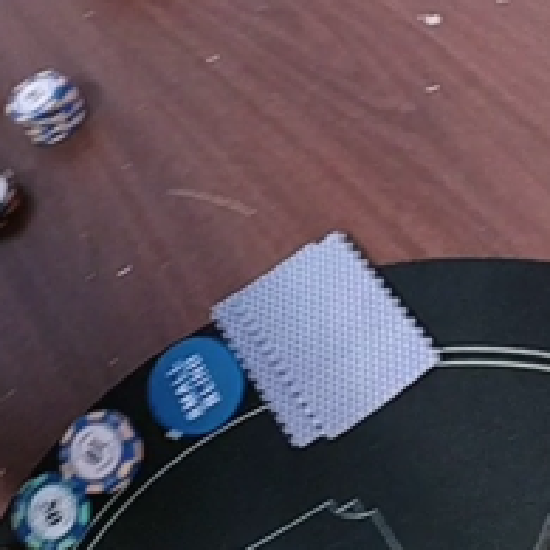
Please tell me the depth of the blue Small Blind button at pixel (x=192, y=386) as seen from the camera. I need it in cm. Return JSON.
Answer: {"value_cm": 31.6}
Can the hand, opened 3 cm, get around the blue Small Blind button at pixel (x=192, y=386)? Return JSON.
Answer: {"value": false}
